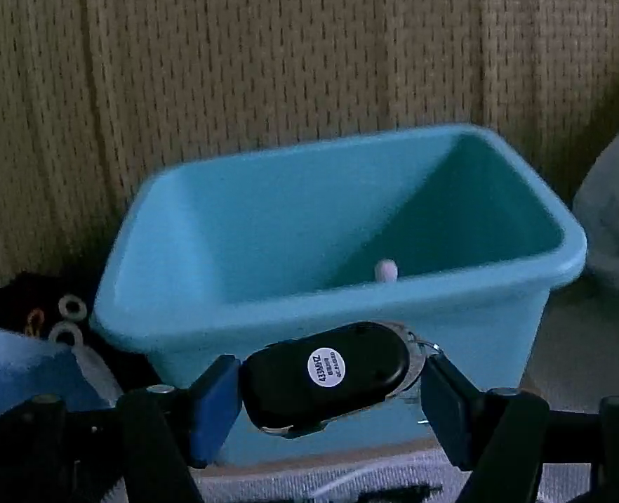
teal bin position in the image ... (337, 220)
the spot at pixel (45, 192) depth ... 17.7 in
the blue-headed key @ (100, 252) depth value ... Blue-headed key not visible
